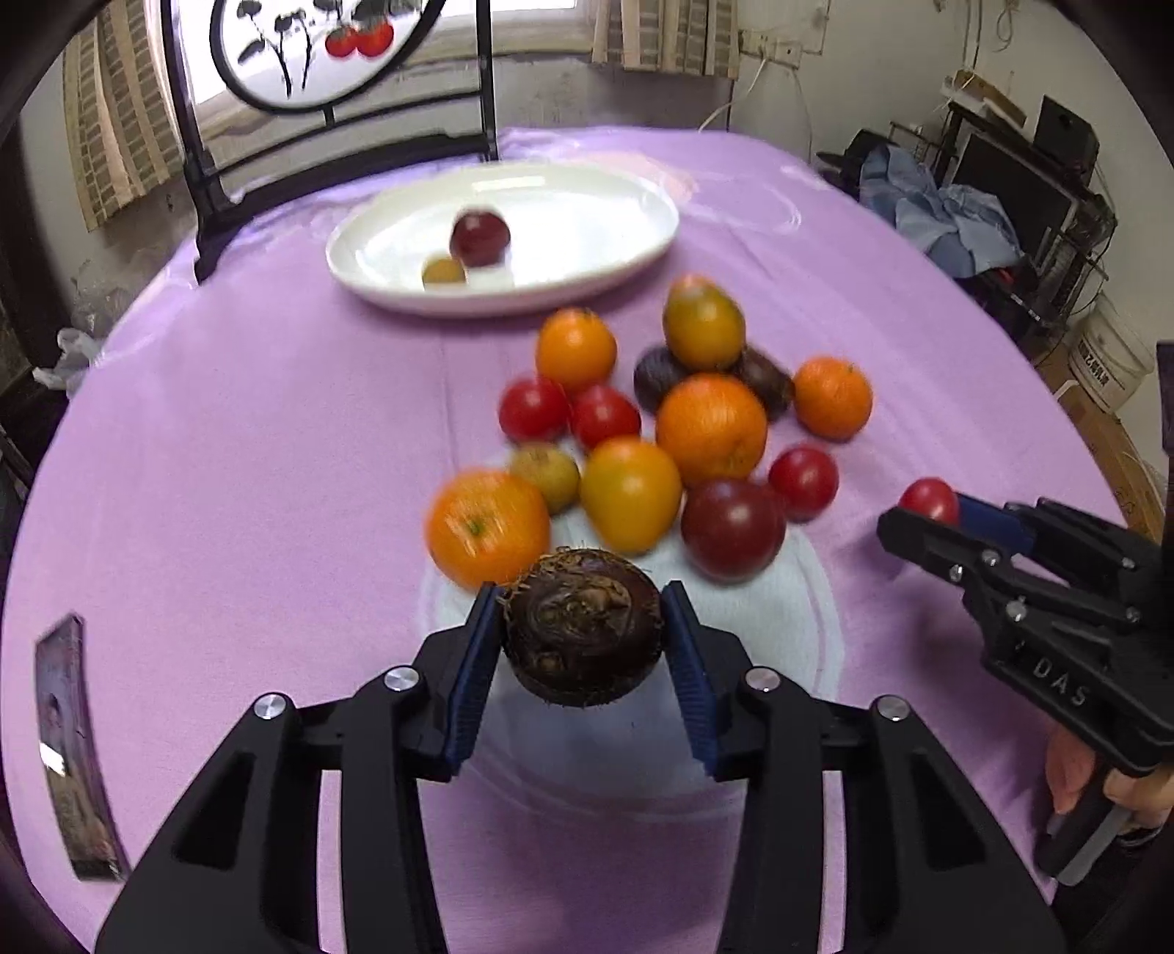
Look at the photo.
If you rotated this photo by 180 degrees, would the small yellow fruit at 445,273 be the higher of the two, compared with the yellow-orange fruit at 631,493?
No.
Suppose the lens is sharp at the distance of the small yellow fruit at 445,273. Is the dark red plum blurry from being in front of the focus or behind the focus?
In front of the focus.
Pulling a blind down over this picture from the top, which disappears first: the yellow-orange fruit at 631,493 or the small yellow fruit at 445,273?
The small yellow fruit.
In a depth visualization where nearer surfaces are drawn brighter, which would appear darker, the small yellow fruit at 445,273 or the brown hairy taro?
The small yellow fruit.
